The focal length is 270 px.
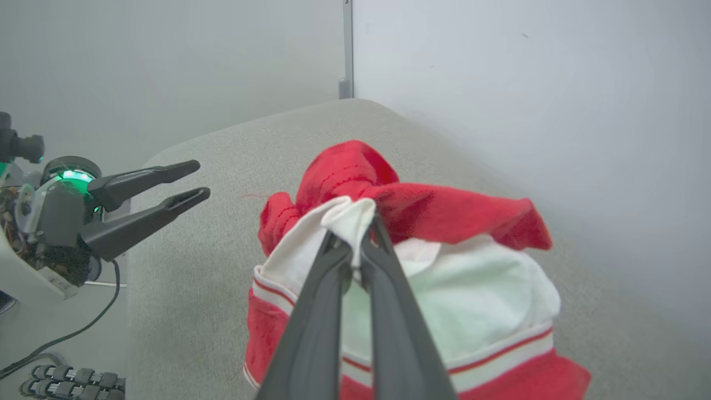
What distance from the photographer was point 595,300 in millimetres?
270

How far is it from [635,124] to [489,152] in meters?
0.25

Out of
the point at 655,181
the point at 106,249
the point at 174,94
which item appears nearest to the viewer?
the point at 106,249

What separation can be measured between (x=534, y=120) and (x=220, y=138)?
1.914ft

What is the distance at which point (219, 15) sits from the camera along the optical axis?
73.2cm

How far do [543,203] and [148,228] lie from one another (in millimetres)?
616

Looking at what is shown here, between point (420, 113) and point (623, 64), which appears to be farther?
point (420, 113)

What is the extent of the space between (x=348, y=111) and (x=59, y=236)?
48.7 centimetres

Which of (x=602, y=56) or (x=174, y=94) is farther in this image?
(x=174, y=94)

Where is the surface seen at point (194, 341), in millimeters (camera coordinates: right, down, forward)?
(-155, 142, 259)

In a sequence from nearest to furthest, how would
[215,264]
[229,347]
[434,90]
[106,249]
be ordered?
[106,249] < [229,347] < [215,264] < [434,90]

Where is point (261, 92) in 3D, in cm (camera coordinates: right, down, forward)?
(-31.1, -35.4, 91.3)

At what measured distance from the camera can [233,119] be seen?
915 mm

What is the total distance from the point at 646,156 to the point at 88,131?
1.18 meters

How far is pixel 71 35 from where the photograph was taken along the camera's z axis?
56.6cm

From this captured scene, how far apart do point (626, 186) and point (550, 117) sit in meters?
0.16

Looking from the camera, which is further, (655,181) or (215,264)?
(655,181)

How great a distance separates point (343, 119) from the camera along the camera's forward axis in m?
0.55

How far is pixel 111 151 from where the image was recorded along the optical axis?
30.56 inches

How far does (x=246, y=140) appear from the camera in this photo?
495mm

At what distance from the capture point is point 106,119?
72.9 centimetres

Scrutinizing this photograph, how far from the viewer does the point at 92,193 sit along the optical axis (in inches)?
8.68

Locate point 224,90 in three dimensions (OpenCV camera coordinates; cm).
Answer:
(-41.0, -33.9, 85.3)
